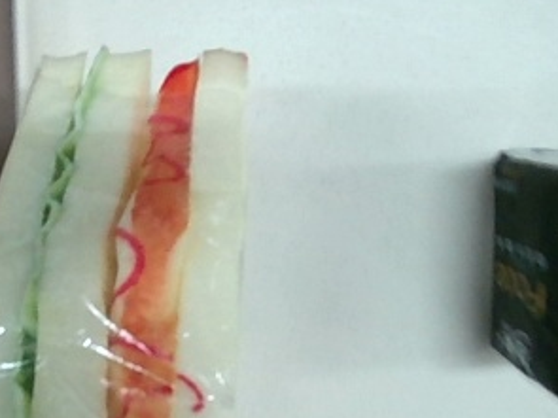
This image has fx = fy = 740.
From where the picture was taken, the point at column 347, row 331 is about 28.4 centimeters away.
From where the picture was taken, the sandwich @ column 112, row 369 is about 11.0 centimeters away.
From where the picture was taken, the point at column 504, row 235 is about 27.8 centimeters away.
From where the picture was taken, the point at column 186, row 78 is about 14.9 centimeters away.
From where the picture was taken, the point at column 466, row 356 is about 29.3 centimeters away.
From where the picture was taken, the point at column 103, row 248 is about 12.1 centimeters away.
